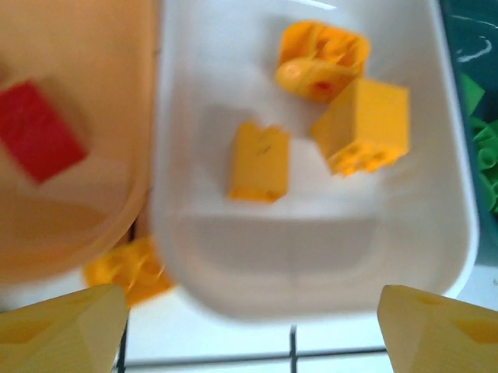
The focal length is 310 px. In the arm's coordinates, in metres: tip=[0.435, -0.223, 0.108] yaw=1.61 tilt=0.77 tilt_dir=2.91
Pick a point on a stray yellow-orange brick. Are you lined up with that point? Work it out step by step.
Stray yellow-orange brick: pixel (128, 270)
Where the gripper would land, going straight down: (210, 286)
Error right in the image ≈ -0.046 m
Error up in the image ≈ 0.009 m
Image right, in the arm's axes = (cos(yaw), sin(yaw)) = (cos(1.61), sin(1.61)) = (-0.039, 0.999)
Image up, in the arm's axes = (-sin(yaw), cos(yaw)) = (-0.999, -0.039)
Move = error right × image right + error up × image up = -0.046 × (-0.039, 0.999) + 0.009 × (-0.999, -0.039) = (-0.007, -0.046) m
New position = tip + move = (0.435, -0.223) + (-0.007, -0.046) = (0.428, -0.269) m
Length of the move = √((-0.007)² + (-0.046)²) = 0.047 m
Lined up (within 0.02 m)? 0.047 ≥ 0.02, so no
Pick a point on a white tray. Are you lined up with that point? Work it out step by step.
White tray: pixel (194, 256)
Where the gripper would land, going straight down: (210, 286)
Error right in the image ≈ -0.010 m
Error up in the image ≈ 0.017 m
Image right, in the arm's axes = (cos(yaw), sin(yaw)) = (cos(1.61), sin(1.61)) = (-0.039, 0.999)
Image up, in the arm's axes = (-sin(yaw), cos(yaw)) = (-0.999, -0.039)
Move = error right × image right + error up × image up = -0.010 × (-0.039, 0.999) + 0.017 × (-0.999, -0.039) = (-0.017, -0.011) m
New position = tip + move = (0.435, -0.223) + (-0.017, -0.011) = (0.418, -0.234) m
Length of the move = √((-0.017)² + (-0.011)²) = 0.02025 m
Lined up (within 0.02 m)? 0.02025 ≥ 0.02, so no
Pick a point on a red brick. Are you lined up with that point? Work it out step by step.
Red brick: pixel (39, 132)
Where the gripper would land, going straight down: (210, 286)
Error right in the image ≈ -0.097 m
Error up in the image ≈ 0.080 m
Image right, in the arm's axes = (cos(yaw), sin(yaw)) = (cos(1.61), sin(1.61)) = (-0.039, 0.999)
Image up, in the arm's axes = (-sin(yaw), cos(yaw)) = (-0.999, -0.039)
Move = error right × image right + error up × image up = -0.097 × (-0.039, 0.999) + 0.080 × (-0.999, -0.039) = (-0.076, -0.100) m
New position = tip + move = (0.435, -0.223) + (-0.076, -0.100) = (0.359, -0.323) m
Length of the move = √((-0.076)² + (-0.100)²) = 0.126 m
Lined up (within 0.02 m)? 0.126 ≥ 0.02, so no
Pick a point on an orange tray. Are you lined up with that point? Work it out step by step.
Orange tray: pixel (93, 78)
Where the gripper would land, going straight down: (210, 286)
Error right in the image ≈ -0.081 m
Error up in the image ≈ 0.129 m
Image right, in the arm's axes = (cos(yaw), sin(yaw)) = (cos(1.61), sin(1.61)) = (-0.039, 0.999)
Image up, in the arm's axes = (-sin(yaw), cos(yaw)) = (-0.999, -0.039)
Move = error right × image right + error up × image up = -0.081 × (-0.039, 0.999) + 0.129 × (-0.999, -0.039) = (-0.126, -0.086) m
New position = tip + move = (0.435, -0.223) + (-0.126, -0.086) = (0.309, -0.309) m
Length of the move = √((-0.126)² + (-0.086)²) = 0.153 m
Lined up (within 0.02 m)? 0.153 ≥ 0.02, so no
